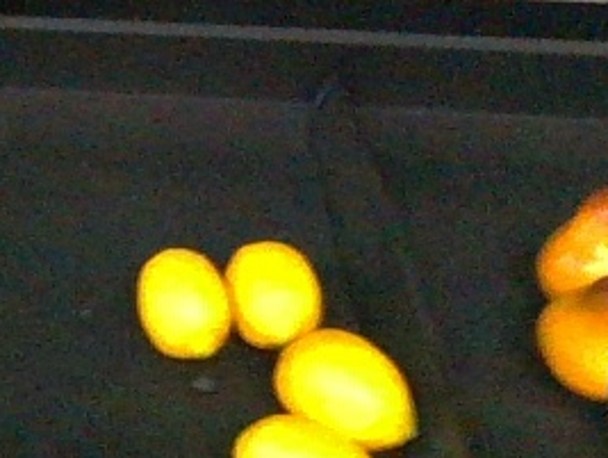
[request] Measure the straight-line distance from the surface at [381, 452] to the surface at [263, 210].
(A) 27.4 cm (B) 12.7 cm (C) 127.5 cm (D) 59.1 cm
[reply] A
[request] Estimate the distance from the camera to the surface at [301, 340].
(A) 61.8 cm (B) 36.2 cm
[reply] A
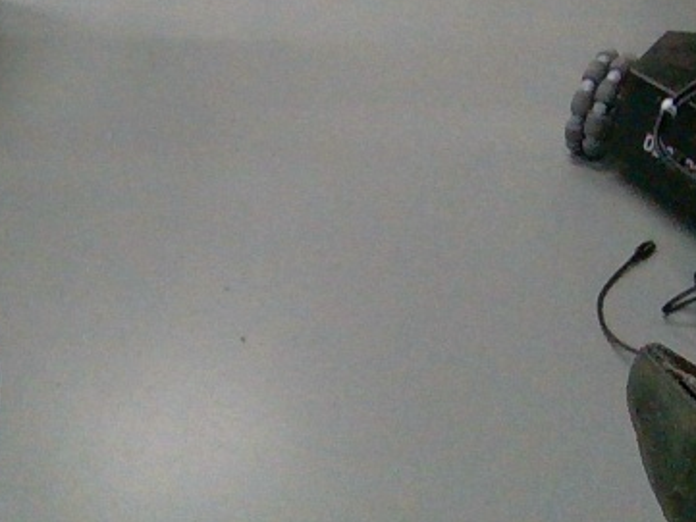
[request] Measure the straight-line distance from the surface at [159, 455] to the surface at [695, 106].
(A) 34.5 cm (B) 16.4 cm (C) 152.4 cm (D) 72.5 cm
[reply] D
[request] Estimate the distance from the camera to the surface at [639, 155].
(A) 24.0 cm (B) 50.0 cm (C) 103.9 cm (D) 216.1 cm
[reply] C
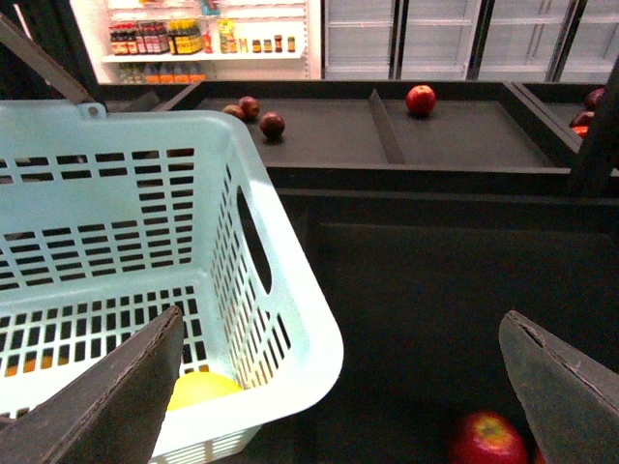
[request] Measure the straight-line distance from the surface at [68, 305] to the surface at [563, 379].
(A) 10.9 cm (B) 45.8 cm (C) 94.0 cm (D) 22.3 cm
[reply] B
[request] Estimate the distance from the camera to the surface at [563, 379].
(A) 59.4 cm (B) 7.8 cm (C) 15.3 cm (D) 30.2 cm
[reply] B
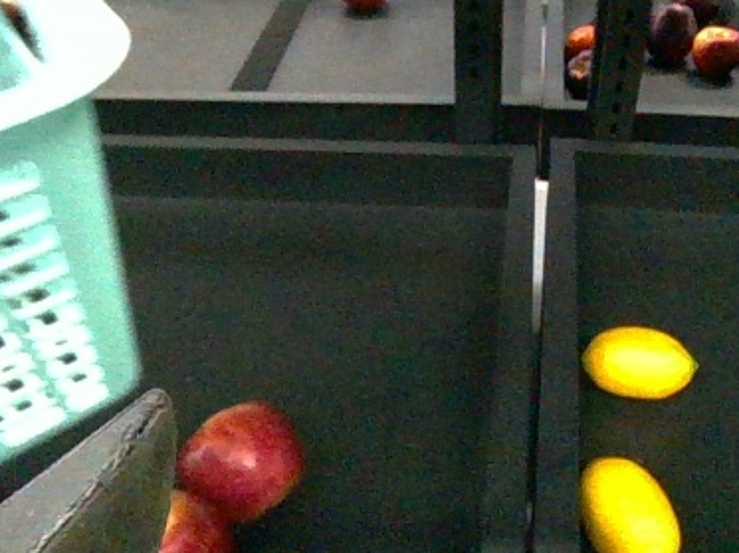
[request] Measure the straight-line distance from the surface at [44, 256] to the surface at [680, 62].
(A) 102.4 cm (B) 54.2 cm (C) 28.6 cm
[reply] A
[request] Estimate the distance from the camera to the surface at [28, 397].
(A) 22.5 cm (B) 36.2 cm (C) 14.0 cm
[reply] B
